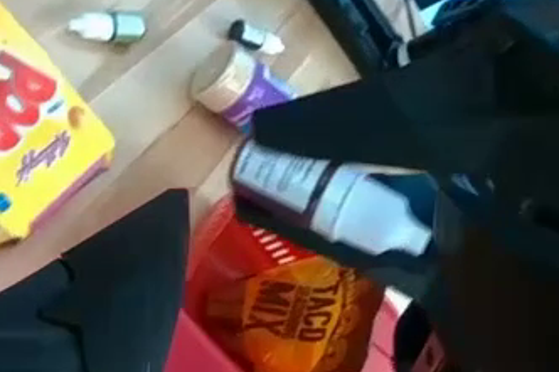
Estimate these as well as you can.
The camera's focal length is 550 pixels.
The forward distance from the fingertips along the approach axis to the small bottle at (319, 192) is 1.7 cm.
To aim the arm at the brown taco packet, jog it 0.3 cm left and 14.9 cm down.
